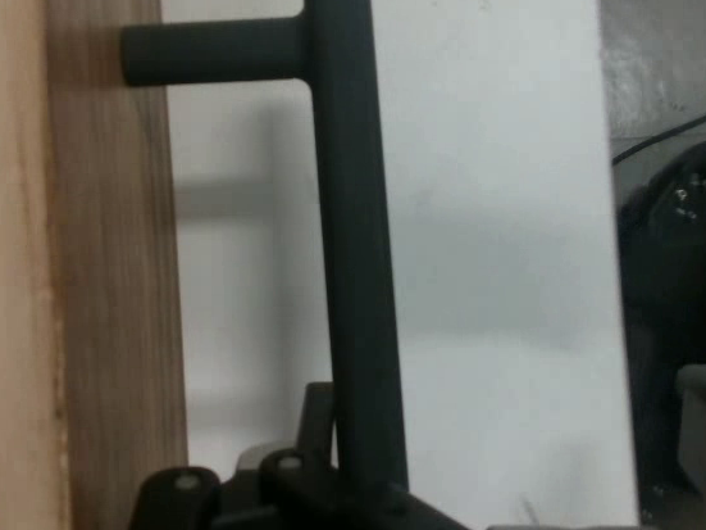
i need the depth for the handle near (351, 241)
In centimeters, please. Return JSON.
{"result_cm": 13.5}
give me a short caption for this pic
dark bar handle on a wooden piece
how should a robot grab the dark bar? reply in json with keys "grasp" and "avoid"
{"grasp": "close the fingers around the long straight part of the bar", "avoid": "bumping the wood next to it"}
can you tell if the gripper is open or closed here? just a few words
hard to tell from this view
